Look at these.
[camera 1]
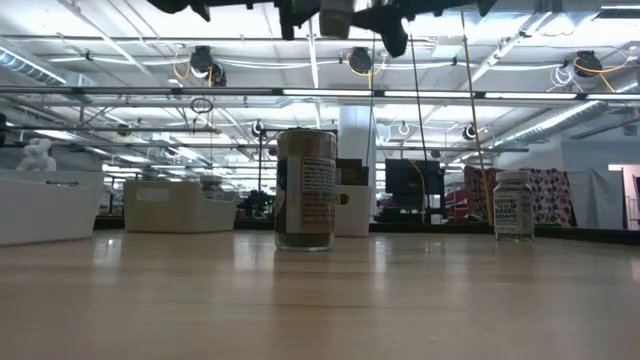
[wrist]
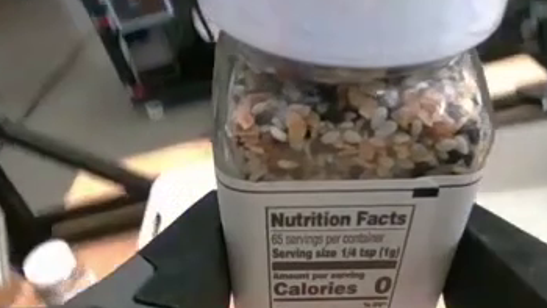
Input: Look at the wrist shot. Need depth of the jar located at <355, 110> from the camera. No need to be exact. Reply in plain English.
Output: Looks like 6 cm.
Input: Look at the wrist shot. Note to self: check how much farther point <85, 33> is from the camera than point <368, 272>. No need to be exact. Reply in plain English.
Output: 463 cm behind.
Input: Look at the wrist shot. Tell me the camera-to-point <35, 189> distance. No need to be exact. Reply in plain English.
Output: Looks like 259 cm.
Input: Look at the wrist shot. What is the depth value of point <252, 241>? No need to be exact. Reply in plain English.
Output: About 8 cm.
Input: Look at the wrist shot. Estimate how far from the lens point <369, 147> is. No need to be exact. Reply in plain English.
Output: Maybe 7 cm.
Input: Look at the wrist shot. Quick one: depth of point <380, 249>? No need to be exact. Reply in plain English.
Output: Point <380, 249> sits about 8 cm away.
